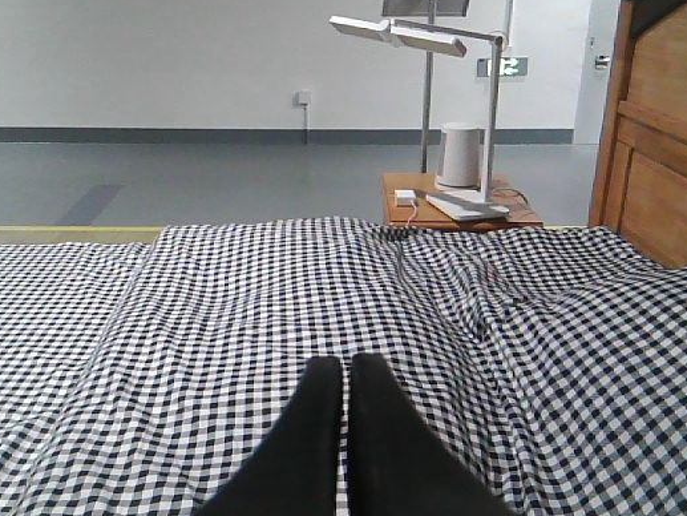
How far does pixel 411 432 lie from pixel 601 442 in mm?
731

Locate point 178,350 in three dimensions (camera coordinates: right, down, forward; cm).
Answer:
(-22.7, 12.8, 91.1)

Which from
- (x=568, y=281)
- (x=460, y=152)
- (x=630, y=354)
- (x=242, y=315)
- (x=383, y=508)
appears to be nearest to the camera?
(x=383, y=508)

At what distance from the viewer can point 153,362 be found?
88.2 centimetres

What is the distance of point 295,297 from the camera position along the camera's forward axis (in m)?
1.035

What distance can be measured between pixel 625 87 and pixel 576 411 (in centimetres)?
92.2

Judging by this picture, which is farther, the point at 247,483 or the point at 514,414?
the point at 514,414

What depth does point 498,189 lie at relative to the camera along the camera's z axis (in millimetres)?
1911

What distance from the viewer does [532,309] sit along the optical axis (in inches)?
39.20

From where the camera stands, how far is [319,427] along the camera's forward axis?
3.55 inches

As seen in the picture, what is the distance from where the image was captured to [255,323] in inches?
37.85

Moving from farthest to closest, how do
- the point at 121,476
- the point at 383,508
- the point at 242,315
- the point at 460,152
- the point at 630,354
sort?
the point at 460,152, the point at 242,315, the point at 630,354, the point at 121,476, the point at 383,508

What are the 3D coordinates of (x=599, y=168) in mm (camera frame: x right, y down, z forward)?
(605, -212, 1551)

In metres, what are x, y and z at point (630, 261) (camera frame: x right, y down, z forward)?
(0.571, 0.006, 1.316)

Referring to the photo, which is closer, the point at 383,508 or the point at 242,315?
the point at 383,508

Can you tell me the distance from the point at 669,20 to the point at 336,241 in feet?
2.511

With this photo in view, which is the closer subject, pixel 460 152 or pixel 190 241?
pixel 190 241

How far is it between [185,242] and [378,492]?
1288 mm

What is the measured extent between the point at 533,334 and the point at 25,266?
41.26 inches

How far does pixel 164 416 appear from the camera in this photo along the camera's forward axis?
766 mm

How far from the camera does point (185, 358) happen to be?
0.890 metres

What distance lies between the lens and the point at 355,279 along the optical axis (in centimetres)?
107.7

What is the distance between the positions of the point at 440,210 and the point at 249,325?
0.859m
